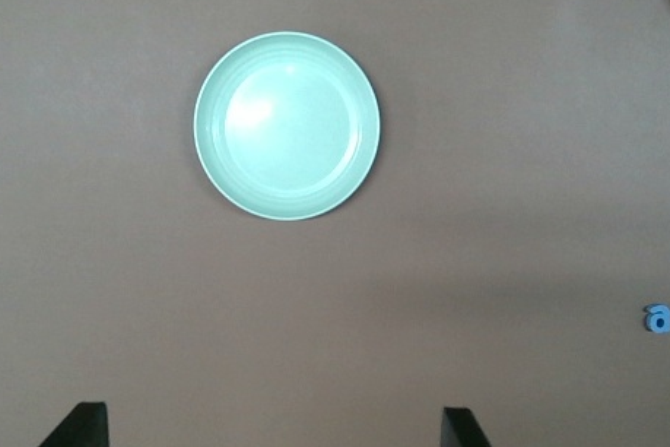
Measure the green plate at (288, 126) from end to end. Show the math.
Physical size ≈ 19.9 cm
Edge pixels: (286, 32), (286, 219)
Size in pixels = 219 - 32 = 187 px
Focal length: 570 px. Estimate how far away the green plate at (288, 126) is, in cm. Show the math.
Depth = focal length * physical size / size in pixels = 570 * 19.9 / 187 = 60.7 cm
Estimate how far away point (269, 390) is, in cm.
67.5
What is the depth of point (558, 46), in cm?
61.6
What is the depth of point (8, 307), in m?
0.664
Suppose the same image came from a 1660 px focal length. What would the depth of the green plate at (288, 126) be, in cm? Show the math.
Depth = focal length * physical size / size in pixels = 1660 * 19.9 / 187 = 176.7 cm
